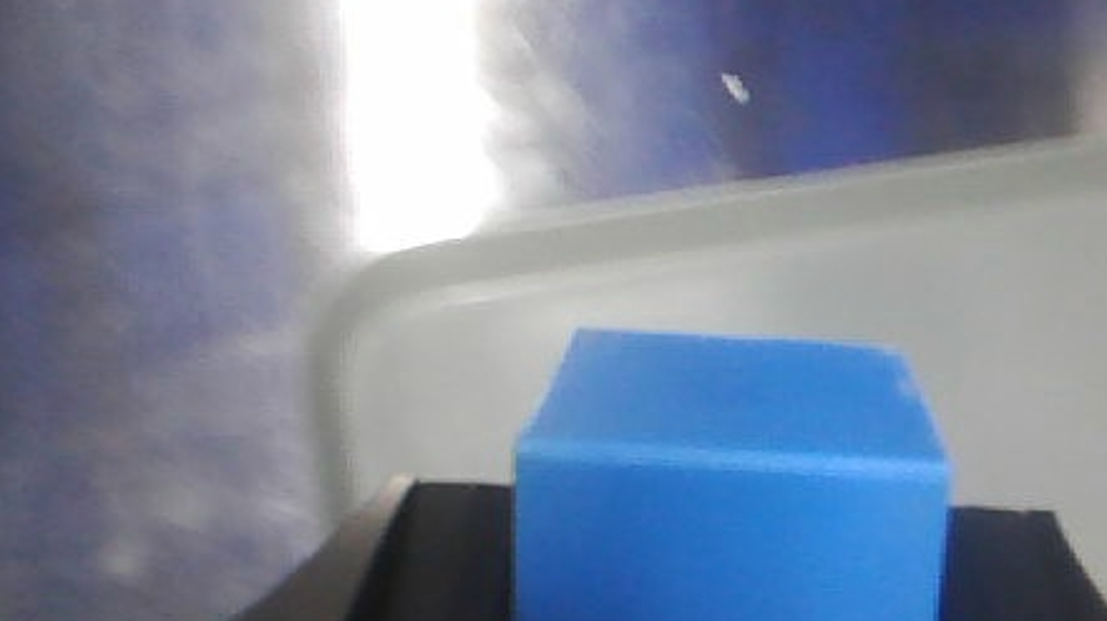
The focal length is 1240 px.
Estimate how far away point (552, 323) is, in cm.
29.8
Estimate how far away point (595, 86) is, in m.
0.331
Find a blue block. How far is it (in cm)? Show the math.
Location: (735, 499)
Edges: (515, 573), (938, 594)
Size in pixels = √((938 - 515)² + (594 - 573)²) = 424 px
Actual size ≈ 3.2 cm
Distance from the camera = focal length × actual size / size in pixels = 1240 × 3.2 / 424 = 9.4 cm
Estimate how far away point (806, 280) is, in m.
0.313
